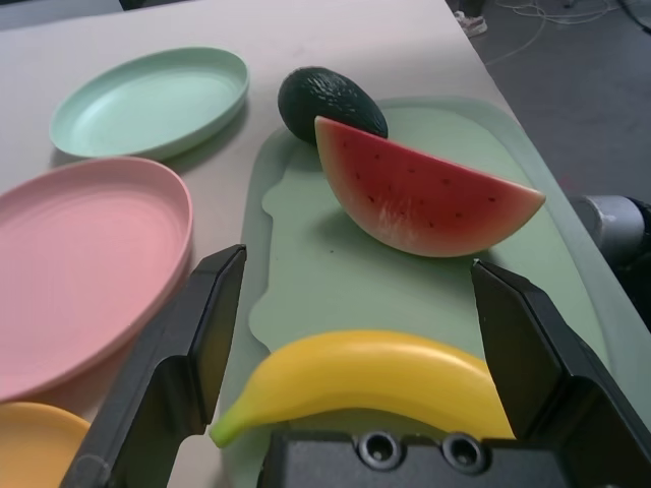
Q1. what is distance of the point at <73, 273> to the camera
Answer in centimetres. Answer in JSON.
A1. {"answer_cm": 28.2}

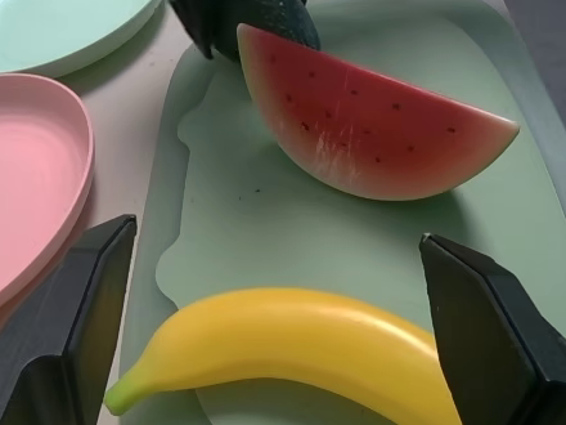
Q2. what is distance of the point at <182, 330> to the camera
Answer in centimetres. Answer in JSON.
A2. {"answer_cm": 19.8}

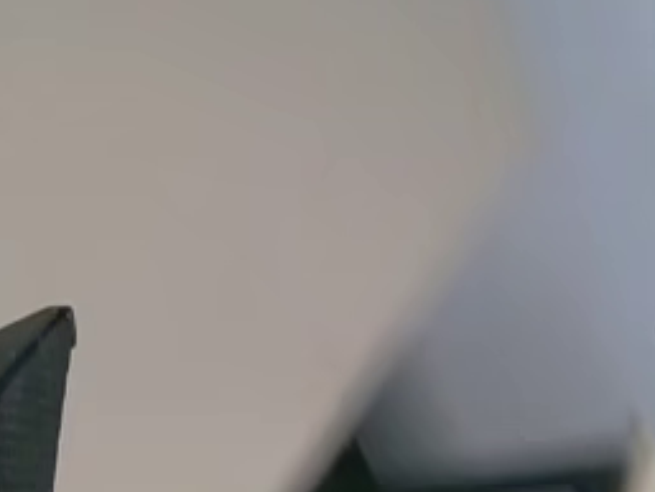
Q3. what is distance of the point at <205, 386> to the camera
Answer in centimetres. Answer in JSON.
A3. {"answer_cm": 50.9}

